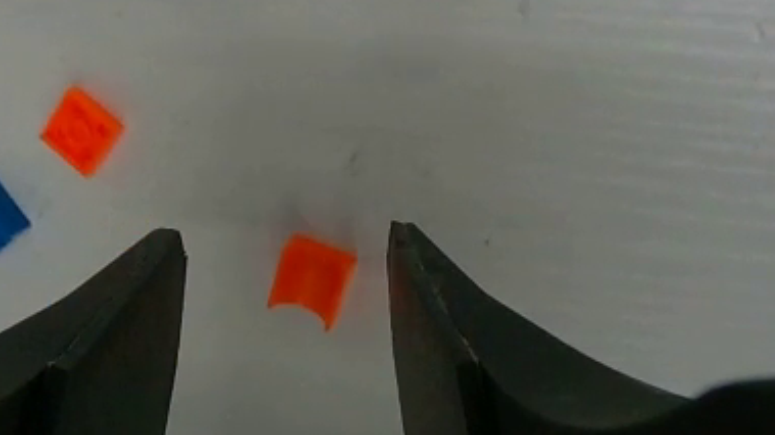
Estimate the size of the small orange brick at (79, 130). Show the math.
Actual size: about 1.7 cm
Edges: (55, 111), (108, 153)
Size in the image = sqrt((108 - 55)^2 + (153 - 111)^2) = 68 px
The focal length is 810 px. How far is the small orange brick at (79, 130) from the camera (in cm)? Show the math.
Depth = focal length * actual size / size in the image = 810 * 1.7 / 68 = 20.2 cm
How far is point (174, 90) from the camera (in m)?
0.192
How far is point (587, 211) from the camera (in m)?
0.172
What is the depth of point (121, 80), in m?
0.195
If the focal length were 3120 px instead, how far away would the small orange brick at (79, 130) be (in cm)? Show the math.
Depth = focal length * actual size / size in the image = 3120 * 1.7 / 68 = 78.0 cm
